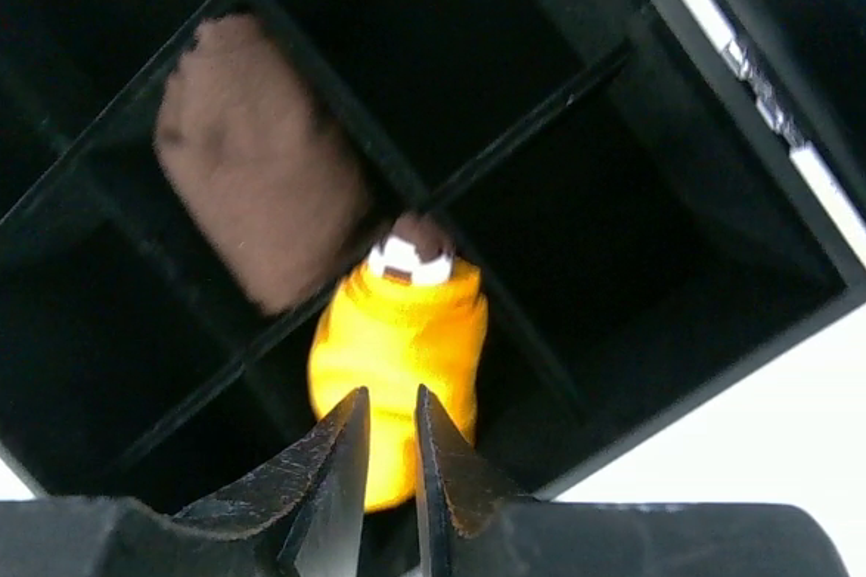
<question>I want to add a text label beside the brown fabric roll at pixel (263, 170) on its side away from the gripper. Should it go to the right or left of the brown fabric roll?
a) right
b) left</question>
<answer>b</answer>
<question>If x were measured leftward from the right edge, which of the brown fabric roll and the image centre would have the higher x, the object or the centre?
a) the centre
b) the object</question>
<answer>b</answer>
